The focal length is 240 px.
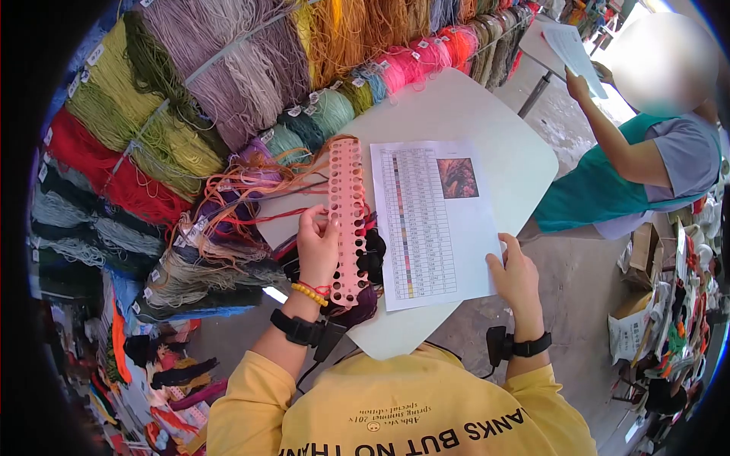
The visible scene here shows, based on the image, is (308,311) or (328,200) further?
(328,200)

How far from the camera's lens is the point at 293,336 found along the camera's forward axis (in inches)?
10.56

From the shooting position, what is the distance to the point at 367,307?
0.326 m

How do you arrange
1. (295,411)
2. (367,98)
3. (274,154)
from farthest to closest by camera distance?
(367,98), (274,154), (295,411)

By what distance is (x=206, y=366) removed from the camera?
79.3cm

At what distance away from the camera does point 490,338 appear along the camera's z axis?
319mm

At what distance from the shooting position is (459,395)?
198mm

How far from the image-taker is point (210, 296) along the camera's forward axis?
492 millimetres

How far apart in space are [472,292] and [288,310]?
0.954ft

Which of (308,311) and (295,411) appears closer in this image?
(295,411)

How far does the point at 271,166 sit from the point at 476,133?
39.7cm

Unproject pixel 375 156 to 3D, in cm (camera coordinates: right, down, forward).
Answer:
(-1.5, -14.1, 41.0)

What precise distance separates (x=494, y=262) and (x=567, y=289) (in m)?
1.753

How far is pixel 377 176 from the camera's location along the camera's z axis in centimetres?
40.4

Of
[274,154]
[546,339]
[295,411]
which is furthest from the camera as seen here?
[274,154]

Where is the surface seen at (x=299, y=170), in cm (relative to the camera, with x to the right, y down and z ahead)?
(-15.5, -11.6, 40.1)

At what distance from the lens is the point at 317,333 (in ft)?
0.999

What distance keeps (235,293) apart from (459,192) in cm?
71.4

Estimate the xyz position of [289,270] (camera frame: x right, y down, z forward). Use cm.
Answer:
(-16.3, 6.3, 37.8)

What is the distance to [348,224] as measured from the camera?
36.6 cm

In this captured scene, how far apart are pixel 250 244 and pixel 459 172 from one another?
17.76 inches

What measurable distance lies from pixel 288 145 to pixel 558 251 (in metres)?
1.932

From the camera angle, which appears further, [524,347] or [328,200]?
[328,200]
